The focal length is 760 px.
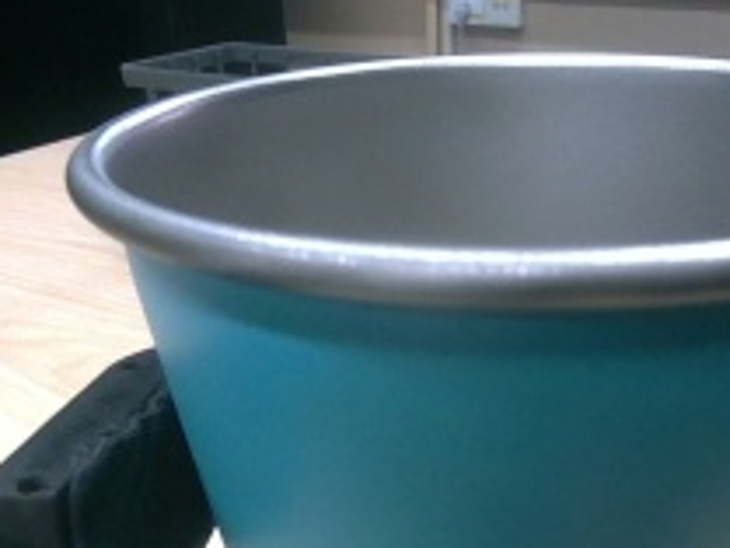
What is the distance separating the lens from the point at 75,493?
0.066 metres

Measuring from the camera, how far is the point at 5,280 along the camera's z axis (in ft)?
1.428

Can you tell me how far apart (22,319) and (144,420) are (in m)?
0.347

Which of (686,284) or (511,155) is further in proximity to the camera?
(511,155)

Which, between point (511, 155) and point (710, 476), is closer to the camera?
point (710, 476)

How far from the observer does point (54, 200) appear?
0.558m

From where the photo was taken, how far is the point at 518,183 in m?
0.121

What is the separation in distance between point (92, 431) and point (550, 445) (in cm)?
4.7

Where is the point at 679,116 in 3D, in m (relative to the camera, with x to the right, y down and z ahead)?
(0.043, -0.022, 0.103)

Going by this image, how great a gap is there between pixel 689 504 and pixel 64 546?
51 mm

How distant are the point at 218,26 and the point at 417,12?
1.892ft

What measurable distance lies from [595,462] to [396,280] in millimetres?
18

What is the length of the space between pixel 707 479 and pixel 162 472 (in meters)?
0.054

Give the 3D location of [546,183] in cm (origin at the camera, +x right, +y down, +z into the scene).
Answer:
(2.9, -1.4, 11.9)

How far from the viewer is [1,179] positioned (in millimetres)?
612

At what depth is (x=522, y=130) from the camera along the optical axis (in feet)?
0.392

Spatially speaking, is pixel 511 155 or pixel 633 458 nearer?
pixel 633 458

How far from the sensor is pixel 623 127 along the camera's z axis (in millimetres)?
111

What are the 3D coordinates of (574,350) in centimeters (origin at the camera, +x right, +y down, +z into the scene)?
(1.3, 0.5, 4.4)

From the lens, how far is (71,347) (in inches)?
14.22

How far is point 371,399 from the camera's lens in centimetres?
4.9
